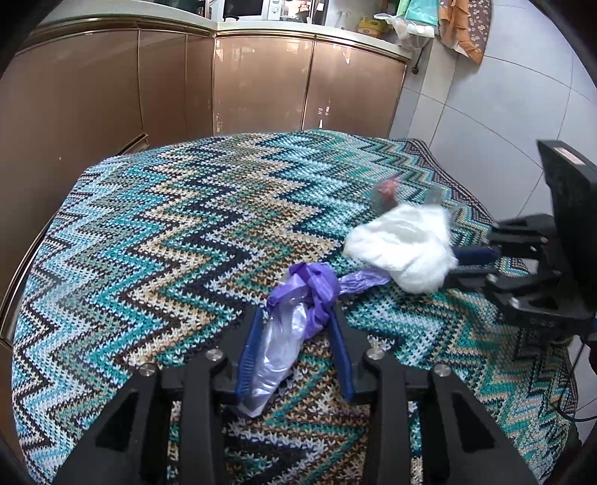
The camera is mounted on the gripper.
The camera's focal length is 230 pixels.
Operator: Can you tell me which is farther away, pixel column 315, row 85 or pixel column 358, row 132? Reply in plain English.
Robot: That would be pixel column 358, row 132.
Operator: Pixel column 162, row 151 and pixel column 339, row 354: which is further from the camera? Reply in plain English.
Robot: Pixel column 162, row 151 is the more distant one.
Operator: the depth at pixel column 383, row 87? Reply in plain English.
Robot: About 32.3 inches from the camera.
